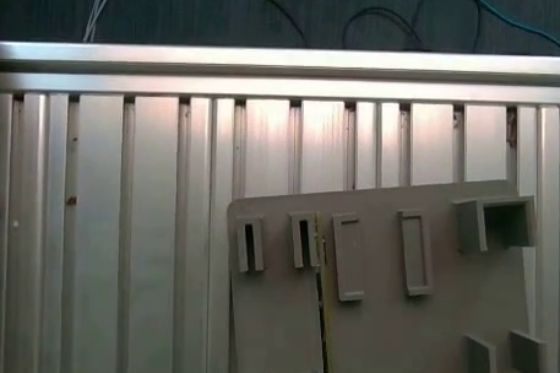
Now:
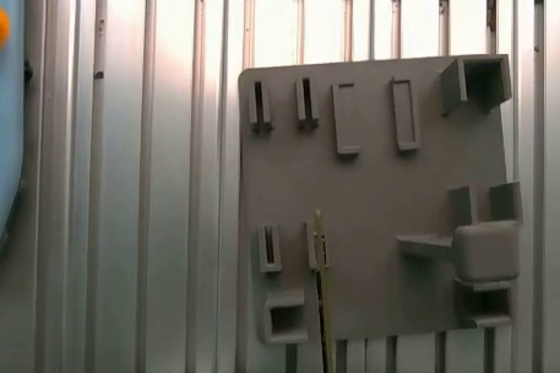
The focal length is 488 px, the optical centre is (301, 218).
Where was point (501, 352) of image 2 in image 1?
out of view
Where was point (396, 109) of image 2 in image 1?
[405, 247]
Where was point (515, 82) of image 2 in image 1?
[538, 209]
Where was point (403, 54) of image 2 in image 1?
[413, 178]
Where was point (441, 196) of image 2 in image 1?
[455, 342]
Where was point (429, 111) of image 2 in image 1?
[442, 245]
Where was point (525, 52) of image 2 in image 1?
[549, 171]
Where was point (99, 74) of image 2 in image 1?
[72, 199]
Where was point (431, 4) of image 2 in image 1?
[445, 118]
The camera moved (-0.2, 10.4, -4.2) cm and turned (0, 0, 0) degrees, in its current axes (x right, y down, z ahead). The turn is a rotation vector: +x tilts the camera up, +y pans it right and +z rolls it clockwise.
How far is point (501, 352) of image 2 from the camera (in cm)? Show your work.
Same point in image 1: out of view, so can't triangulate
Depth ≈ 38.8 cm
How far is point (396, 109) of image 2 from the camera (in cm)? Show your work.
Same point in image 1: (405, 247)
Lens distortion: small
With the camera's turn undone = (405, 247) rotated by (0, 0, 0) degrees = (405, 247)
Shift in y = 247 - 109 = 138 px
Pixels from centre = 247 - 218 = 29 px
Depth = (focal length * move down - pixels from centre * move ahead) / shift = (488 * 10.4 - 29 * (-4.2)) / 138 = (5075.2 - (-121.8)) / 138 = 5197 / 138 = 37.7 cm
